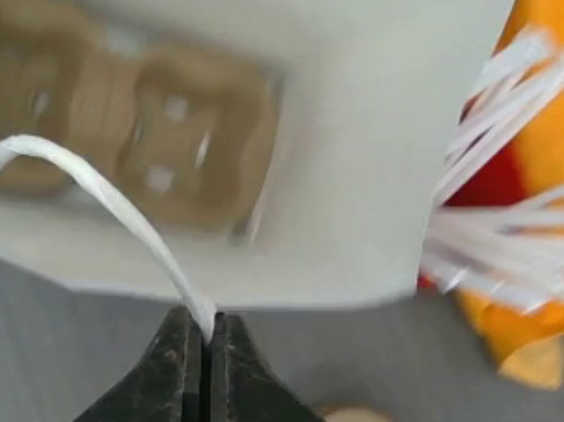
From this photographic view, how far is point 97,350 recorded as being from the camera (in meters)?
0.464

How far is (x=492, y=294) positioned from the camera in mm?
350

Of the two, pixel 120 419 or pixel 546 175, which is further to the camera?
pixel 546 175

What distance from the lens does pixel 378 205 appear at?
27.6 cm

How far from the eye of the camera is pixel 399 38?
0.274m

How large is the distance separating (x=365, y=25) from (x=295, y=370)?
0.958 ft

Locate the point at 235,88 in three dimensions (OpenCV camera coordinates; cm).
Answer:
(-2.2, -5.7, 34.2)

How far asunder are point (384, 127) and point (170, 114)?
0.381 ft

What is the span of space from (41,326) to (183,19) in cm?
23.4

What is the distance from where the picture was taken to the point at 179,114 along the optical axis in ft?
1.154

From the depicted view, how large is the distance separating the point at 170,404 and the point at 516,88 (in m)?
0.341

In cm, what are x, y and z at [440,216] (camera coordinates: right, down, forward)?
(9.1, 0.4, 43.1)

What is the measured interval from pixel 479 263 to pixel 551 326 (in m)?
0.170

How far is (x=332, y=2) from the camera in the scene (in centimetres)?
28.2

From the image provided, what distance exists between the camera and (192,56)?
338 millimetres

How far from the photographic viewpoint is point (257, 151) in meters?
0.348

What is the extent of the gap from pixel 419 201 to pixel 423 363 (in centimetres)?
31.7

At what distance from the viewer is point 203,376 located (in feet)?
0.344

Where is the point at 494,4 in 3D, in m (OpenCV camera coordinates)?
(0.068, -0.067, 0.245)
